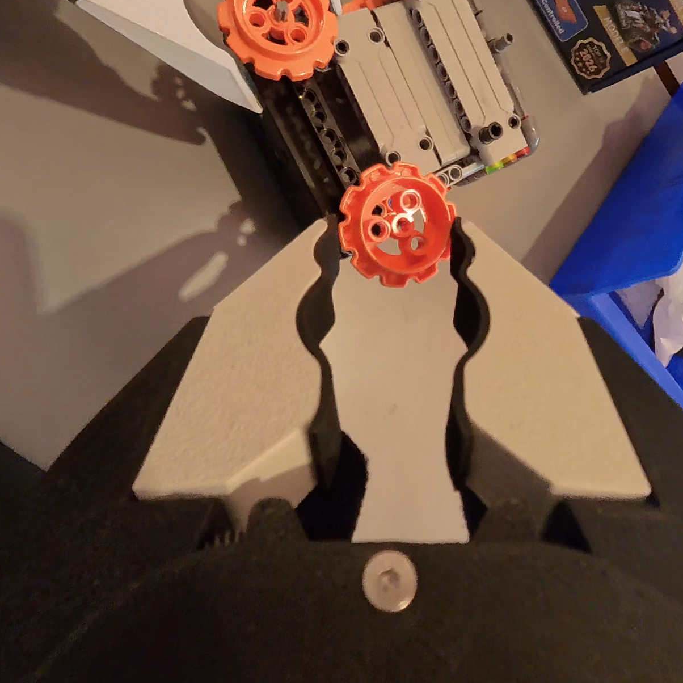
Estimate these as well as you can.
(1) the depth at pixel [461, 168]?
Solution: about 7.3in
(2) the depth at pixel [578, 83]?
Solution: about 12.2in
(3) the depth at pixel [553, 96]?
Solution: about 12.0in
(4) the depth at pixel [490, 298]?
Solution: about 3.7in
